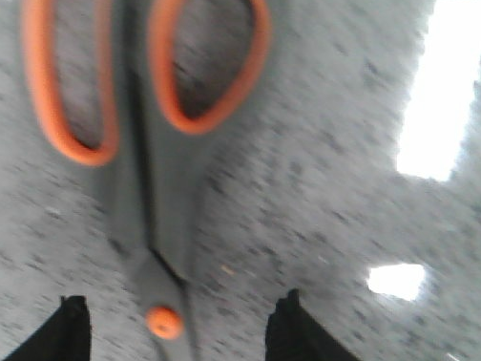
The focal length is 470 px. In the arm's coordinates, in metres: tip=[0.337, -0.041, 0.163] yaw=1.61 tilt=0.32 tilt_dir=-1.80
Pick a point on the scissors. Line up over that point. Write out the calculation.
Scissors: pixel (145, 168)
Where the gripper would land: (217, 265)
Error right in the picture: about -0.024 m
Error up in the picture: about 0.032 m
Picture right, in the arm's axes = (cos(yaw), sin(yaw)) = (cos(1.61), sin(1.61)) = (-0.039, 0.999)
Picture up, in the arm's axes = (-sin(yaw), cos(yaw)) = (-0.999, -0.039)
Move = error right * picture right + error up * picture up = -0.024 * (-0.039, 0.999) + 0.032 * (-0.999, -0.039) = (-0.031, -0.025) m
Goal = tip + move = (0.337, -0.041) + (-0.031, -0.025) = (0.306, -0.066) m
Length of the move = sqrt((-0.031)^2 + (-0.025)^2) = 0.040 m
Already lined up (within 0.02 m)? 0.040 >= 0.02, so no
